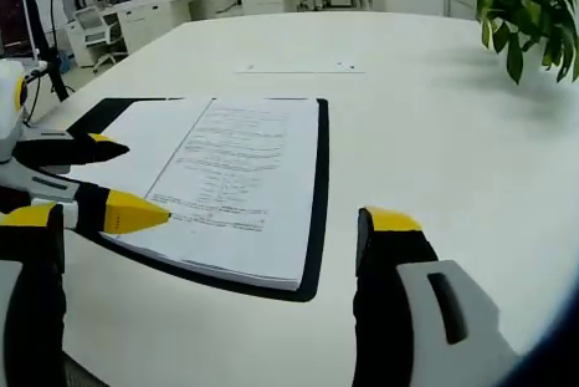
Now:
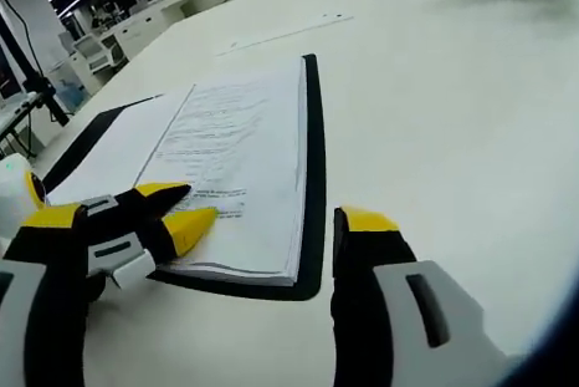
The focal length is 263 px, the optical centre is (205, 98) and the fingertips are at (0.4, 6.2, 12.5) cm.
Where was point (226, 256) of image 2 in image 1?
[243, 262]
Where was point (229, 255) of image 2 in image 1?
[245, 261]
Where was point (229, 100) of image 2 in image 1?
[247, 123]
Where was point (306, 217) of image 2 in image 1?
[310, 239]
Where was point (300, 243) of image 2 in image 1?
[304, 258]
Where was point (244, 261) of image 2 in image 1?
[258, 267]
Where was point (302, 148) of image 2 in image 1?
[312, 184]
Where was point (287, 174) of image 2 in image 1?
[300, 203]
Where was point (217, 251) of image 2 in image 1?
[235, 256]
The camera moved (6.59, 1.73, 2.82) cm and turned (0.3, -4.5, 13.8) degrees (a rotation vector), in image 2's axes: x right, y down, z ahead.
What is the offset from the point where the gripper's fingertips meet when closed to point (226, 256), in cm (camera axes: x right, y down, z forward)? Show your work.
In image 1: (243, 262)
Lens distortion: too large to triangulate
Depth by eye: about 15.6 cm
Right of the camera: about 1.4 cm
Down from the camera: about 10.8 cm
Offset = (right, down, depth) - fingertips = (1.4, 10.8, 15.6) - (0.4, 6.2, 12.5) = (1.0, 4.6, 3.1) cm
Between the fingers? no
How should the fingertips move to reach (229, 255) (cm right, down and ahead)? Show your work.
In image 1: (245, 261)
Lens distortion: too large to triangulate
Depth by eye: about 15.6 cm
Right of the camera: about 1.6 cm
Down from the camera: about 10.7 cm
Offset = (right, down, depth) - fingertips = (1.6, 10.7, 15.6) - (0.4, 6.2, 12.5) = (1.2, 4.5, 3.1) cm
Between the fingers? no
